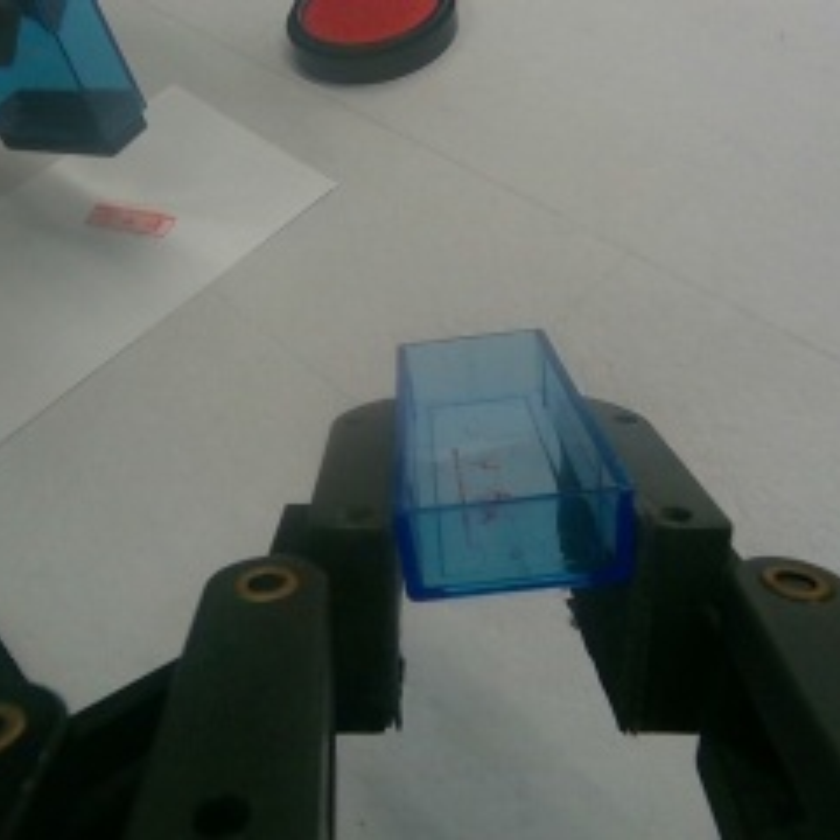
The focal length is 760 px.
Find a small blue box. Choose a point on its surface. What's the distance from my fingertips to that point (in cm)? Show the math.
Where the fingertips would meet: at (475, 463), depth ≈ 11.2 cm
Small blue box: at (512, 481), depth ≈ 8.8 cm
Forward = object depth - fingertip depth = 8.8 - 11.2 = -2.4 cm
Right of the fingertips ≈ 0.2 cm
Down from the fingertips ≈ 0.1 cm
Distance = sqrt(forward^2 + right^2 + down^2) = sqrt((-2.4)^2 + 0.2^2 + 0.1^2) = 2.4 cm
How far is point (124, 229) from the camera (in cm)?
27.0
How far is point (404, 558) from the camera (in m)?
0.08
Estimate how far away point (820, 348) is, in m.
0.20
